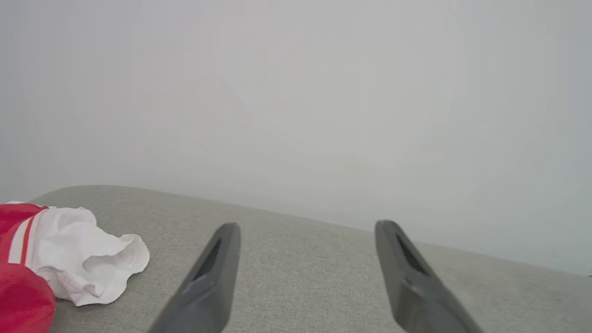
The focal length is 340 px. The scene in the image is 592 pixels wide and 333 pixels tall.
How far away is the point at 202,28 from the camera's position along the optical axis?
0.515 meters

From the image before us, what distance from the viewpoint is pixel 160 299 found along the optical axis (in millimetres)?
288

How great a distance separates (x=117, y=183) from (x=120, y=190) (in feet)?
0.496

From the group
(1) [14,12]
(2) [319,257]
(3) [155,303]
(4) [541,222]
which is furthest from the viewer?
(4) [541,222]

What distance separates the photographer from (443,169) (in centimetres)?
60.2

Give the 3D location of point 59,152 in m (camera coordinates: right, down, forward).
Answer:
(-0.397, -0.024, 0.578)

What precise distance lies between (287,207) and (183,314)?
55.4cm

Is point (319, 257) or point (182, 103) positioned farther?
point (182, 103)

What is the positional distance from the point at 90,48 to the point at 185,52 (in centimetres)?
14.0

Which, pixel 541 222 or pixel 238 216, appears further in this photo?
pixel 541 222

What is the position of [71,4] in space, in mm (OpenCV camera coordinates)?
(-323, -234, 498)

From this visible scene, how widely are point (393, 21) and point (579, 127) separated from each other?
0.385 meters

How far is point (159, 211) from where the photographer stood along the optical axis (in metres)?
0.418

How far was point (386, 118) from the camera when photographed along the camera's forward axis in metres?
0.570

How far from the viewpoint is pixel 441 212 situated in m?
0.634

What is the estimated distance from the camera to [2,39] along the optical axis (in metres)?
0.512

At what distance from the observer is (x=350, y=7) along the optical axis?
1.671ft

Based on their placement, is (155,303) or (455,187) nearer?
(155,303)

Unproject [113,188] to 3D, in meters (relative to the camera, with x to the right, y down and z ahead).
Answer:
(-0.250, 0.031, 0.471)

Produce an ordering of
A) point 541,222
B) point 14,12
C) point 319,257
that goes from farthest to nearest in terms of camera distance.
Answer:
point 541,222, point 14,12, point 319,257

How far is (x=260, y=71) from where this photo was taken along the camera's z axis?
53.9cm

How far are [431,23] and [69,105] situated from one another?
1.917 feet

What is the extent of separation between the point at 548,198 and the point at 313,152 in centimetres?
46.3
